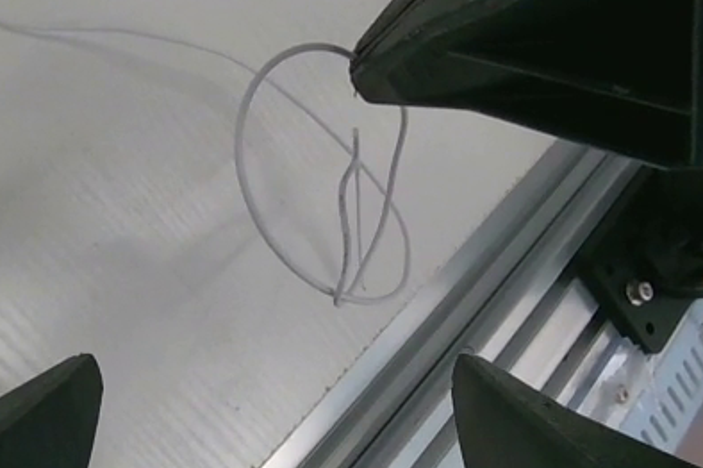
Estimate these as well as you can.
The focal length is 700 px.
Only counting the approach direction, the aluminium rail @ (420, 388) is forward of the fingertip plane by 3.1 in.
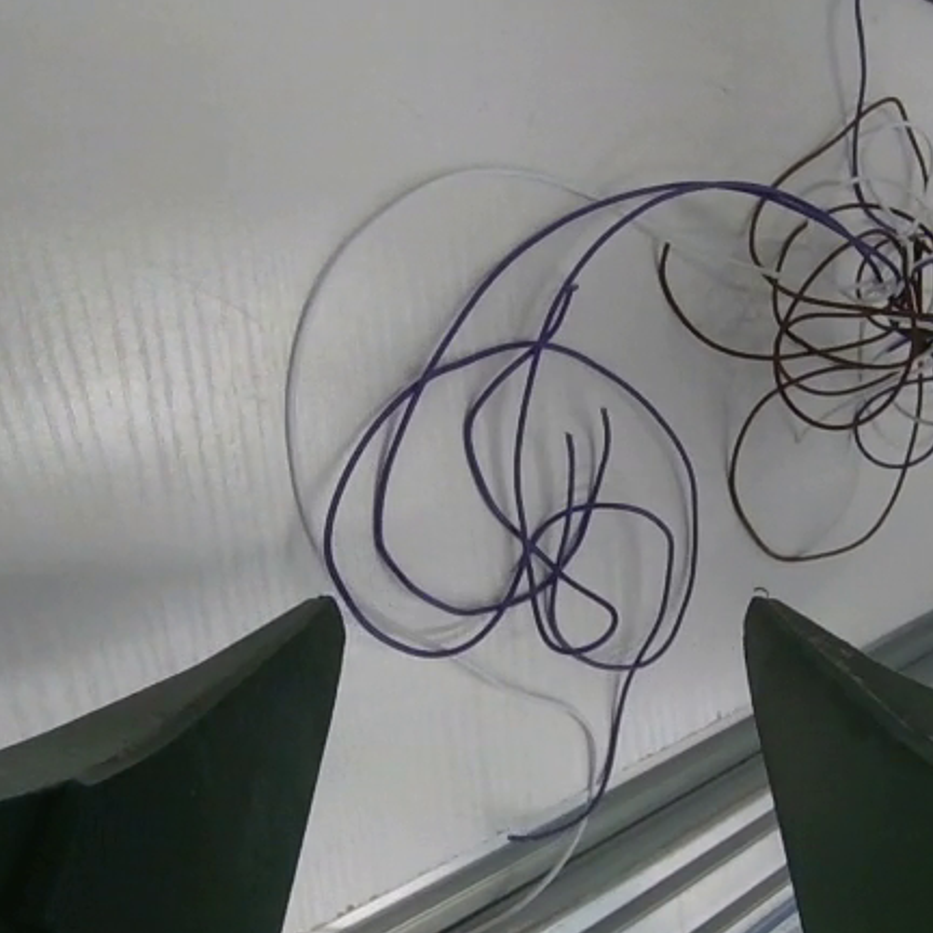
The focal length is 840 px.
Only counting the approach direction, the aluminium rail @ (664, 849) is forward of the fingertip plane by 0.8 in.
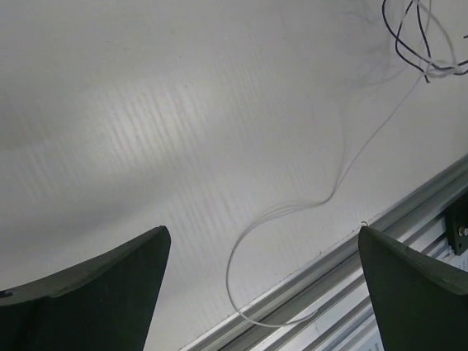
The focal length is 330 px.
Only counting the approach direction, the aluminium rail @ (413, 212) is forward of the fingertip plane by 5.5 in.
